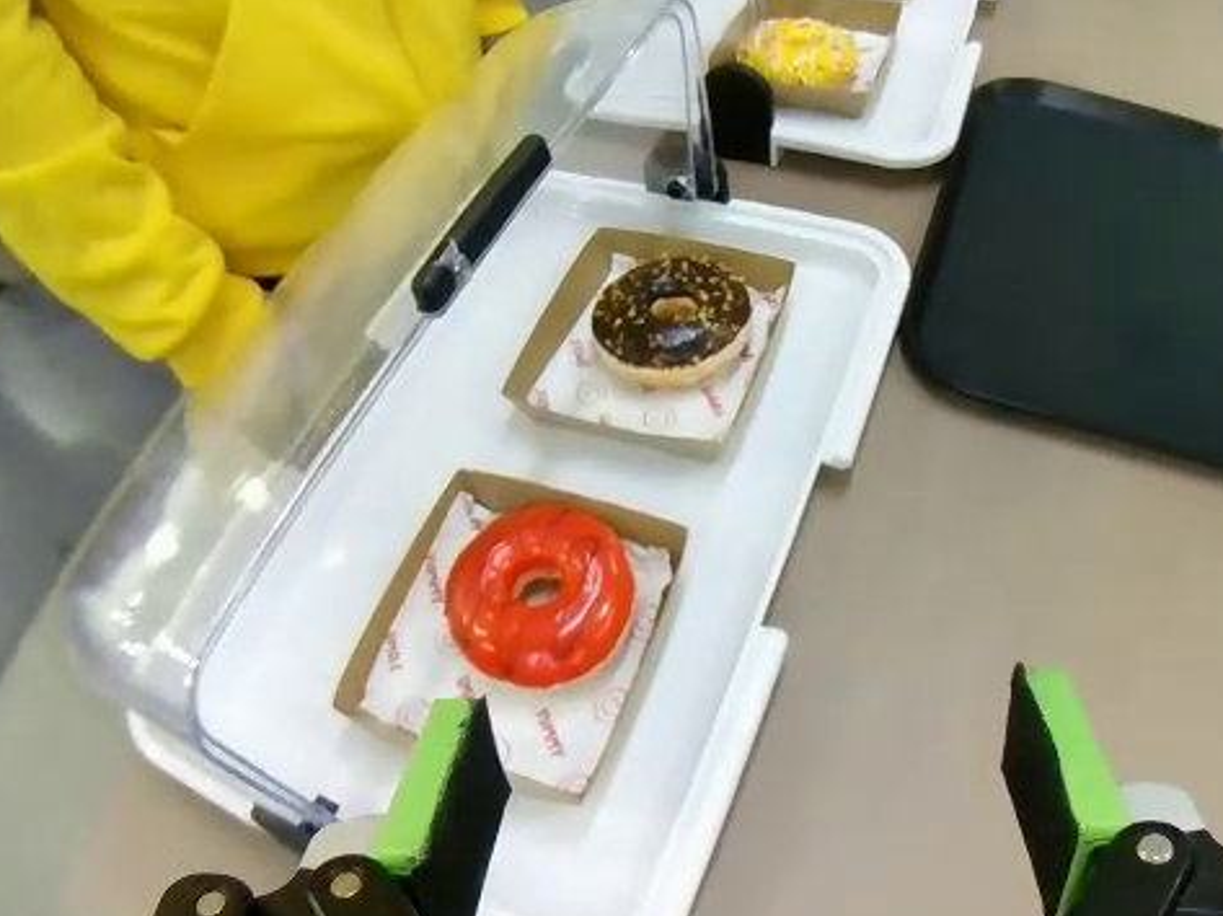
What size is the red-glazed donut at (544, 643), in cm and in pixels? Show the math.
True size ≈ 8.9 cm
Edge pixels: (448, 596), (634, 596)
Apparent size = 634 − 448 = 186 px
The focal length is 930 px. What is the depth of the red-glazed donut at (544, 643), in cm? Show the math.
Depth = focal length × true size / apparent size = 930 × 8.9 / 186 = 44.5 cm
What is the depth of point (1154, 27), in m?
0.759
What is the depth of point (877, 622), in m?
0.448
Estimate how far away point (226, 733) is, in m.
0.432
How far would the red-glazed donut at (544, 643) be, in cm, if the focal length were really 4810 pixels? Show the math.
Depth = focal length × true size / apparent size = 4810 × 8.9 / 186 = 230.2 cm
